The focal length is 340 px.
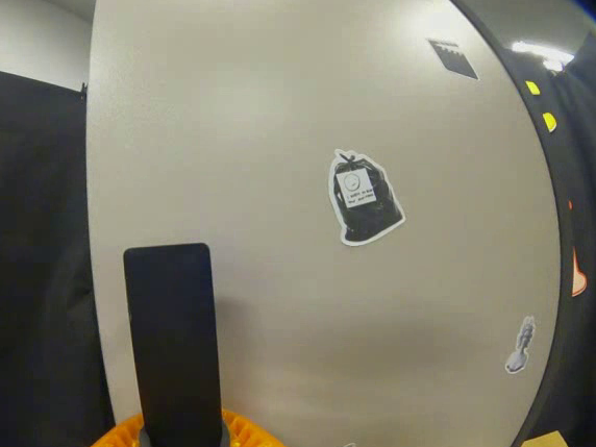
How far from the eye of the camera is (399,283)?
169 millimetres

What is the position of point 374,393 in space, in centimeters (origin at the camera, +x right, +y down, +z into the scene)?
(4.9, 10.0, 15.9)

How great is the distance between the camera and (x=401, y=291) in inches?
6.62

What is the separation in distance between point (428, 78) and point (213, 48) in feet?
0.450

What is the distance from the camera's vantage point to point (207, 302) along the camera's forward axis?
116 millimetres

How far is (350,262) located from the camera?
16.8 cm

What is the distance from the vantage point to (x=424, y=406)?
0.526ft

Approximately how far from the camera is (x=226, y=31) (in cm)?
18.4

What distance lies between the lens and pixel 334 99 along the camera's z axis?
0.591ft

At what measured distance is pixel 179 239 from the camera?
164 millimetres

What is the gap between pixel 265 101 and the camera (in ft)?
0.582

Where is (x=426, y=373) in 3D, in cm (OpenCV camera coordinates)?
(8.0, 8.9, 16.2)

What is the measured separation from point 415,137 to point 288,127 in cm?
7.4

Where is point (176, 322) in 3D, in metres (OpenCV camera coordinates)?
(-0.044, 0.042, 0.112)

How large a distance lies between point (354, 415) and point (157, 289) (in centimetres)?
13.4

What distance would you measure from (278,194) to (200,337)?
90 millimetres

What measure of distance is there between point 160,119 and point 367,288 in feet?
0.504

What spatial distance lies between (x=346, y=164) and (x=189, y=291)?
10.9 cm
